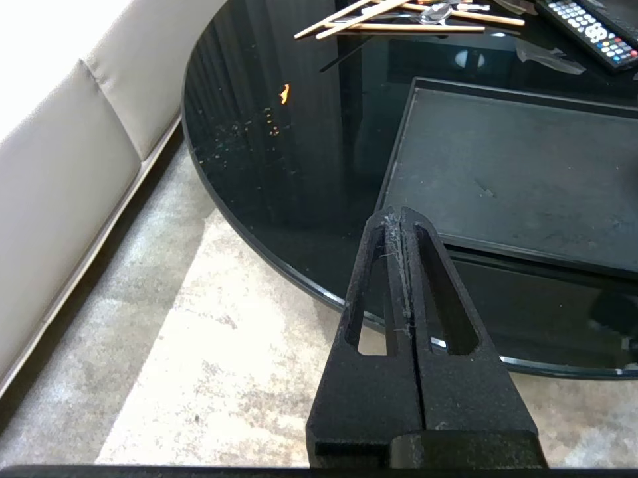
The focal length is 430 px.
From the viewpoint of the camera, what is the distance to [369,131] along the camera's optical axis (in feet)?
1.680

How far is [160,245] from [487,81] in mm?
759

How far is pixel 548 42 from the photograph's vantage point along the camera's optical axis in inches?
23.30

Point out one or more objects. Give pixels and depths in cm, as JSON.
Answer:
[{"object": "tray", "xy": [532, 185], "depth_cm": 43.2}]

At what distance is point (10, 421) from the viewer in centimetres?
82.5

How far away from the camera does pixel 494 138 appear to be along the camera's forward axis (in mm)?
478

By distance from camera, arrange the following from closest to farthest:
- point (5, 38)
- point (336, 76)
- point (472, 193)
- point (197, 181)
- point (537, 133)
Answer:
point (472, 193) → point (537, 133) → point (336, 76) → point (5, 38) → point (197, 181)

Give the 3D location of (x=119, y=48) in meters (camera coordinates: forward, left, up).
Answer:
(0.793, 0.349, 0.335)

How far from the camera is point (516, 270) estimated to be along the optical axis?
0.383 metres

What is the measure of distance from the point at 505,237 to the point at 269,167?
259 millimetres

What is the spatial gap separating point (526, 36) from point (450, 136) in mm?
260

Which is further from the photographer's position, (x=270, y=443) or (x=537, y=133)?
(x=270, y=443)

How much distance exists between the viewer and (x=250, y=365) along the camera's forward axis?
0.809 metres

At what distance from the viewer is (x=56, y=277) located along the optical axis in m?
0.780

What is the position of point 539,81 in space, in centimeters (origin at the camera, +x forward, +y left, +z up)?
(54.4, -29.1, 20.9)

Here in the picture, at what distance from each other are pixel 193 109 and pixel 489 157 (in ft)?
1.184

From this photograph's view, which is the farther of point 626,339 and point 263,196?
point 263,196

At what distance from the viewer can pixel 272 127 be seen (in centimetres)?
52.6
